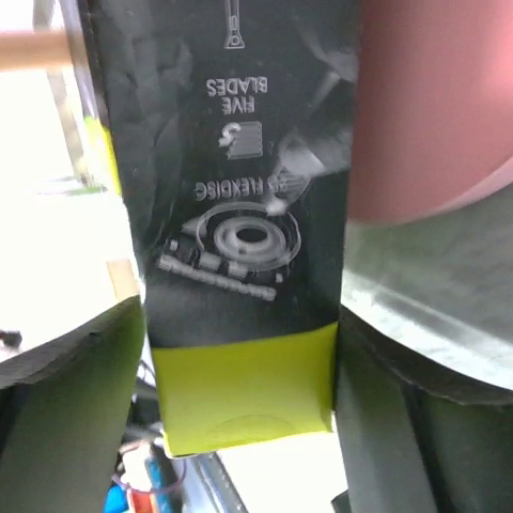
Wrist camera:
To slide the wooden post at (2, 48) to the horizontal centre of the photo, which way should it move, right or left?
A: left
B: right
B: right
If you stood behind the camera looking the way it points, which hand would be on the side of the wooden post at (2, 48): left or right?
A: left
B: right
A: left
